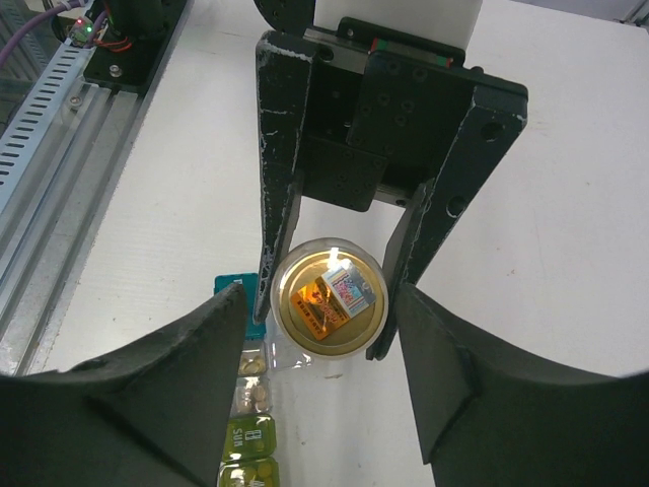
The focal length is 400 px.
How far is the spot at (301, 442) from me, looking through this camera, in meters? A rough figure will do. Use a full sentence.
The spot at (301, 442) appears at a camera distance of 0.31 meters.
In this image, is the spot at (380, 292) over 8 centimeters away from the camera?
yes
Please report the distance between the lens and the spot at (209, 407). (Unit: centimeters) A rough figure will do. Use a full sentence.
From where the picture was taken, the spot at (209, 407) is about 10 centimeters away.
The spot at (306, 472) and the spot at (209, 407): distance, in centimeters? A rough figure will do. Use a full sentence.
The direct distance between the spot at (306, 472) and the spot at (209, 407) works out to 24 centimeters.
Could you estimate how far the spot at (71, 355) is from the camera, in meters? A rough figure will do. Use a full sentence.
From the viewpoint of this photo, the spot at (71, 355) is 0.32 meters away.
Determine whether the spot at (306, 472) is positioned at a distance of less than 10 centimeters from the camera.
no
